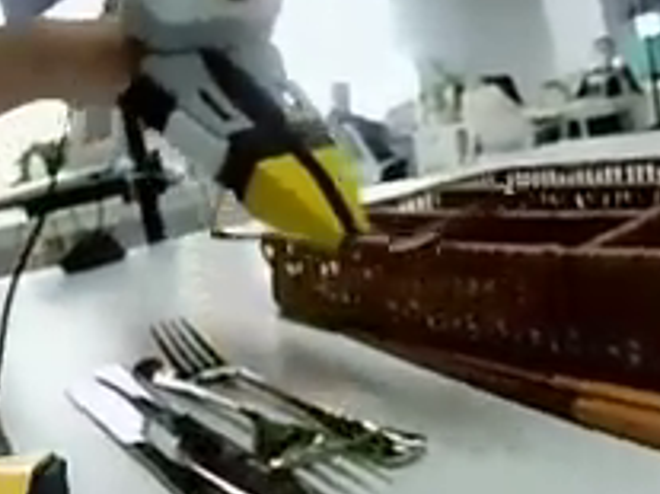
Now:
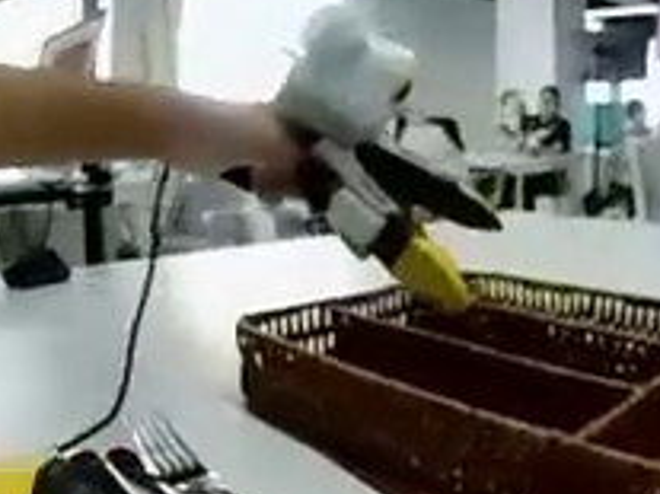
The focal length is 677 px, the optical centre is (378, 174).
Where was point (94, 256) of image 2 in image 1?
[153, 237]
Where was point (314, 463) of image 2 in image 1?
[336, 346]
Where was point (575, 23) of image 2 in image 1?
out of view
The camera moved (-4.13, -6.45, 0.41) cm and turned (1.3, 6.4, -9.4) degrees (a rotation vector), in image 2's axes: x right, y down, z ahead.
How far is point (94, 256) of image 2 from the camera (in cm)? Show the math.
In image 1: (153, 237)
Lens distortion: too large to triangulate
Estimated depth ≈ 104.9 cm
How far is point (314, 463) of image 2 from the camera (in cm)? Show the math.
In image 1: (336, 346)
Lens distortion: too large to triangulate
Estimated depth ≈ 33.7 cm
